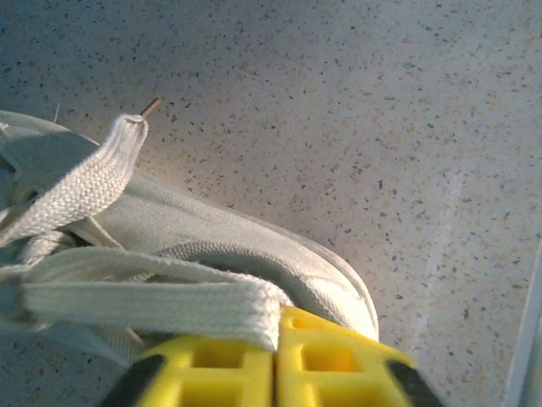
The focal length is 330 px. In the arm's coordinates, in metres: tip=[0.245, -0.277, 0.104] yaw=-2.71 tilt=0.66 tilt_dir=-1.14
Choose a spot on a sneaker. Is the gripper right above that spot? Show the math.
Sneaker: at (254, 246)
Going straight down, the gripper lands at: (275, 296)
Error right in the picture ≈ -0.008 m
Error up in the picture ≈ 0.023 m
Picture right, in the arm's axes = (cos(yaw), sin(yaw)) = (cos(-2.71), sin(-2.71)) = (-0.908, -0.418)
Picture up, in the arm's axes = (-sin(yaw), cos(yaw)) = (0.418, -0.908)
Move = error right × picture right + error up × picture up = -0.008 × (-0.908, -0.418) + 0.023 × (0.418, -0.908) = (0.017, -0.018) m
Target = tip + move = (0.245, -0.277) + (0.017, -0.018) = (0.262, -0.295) m
Distance to move = √(0.017² + (-0.018)²) = 0.025 m
Lined up (within 0.02 m)? 0.025 ≥ 0.02, so no
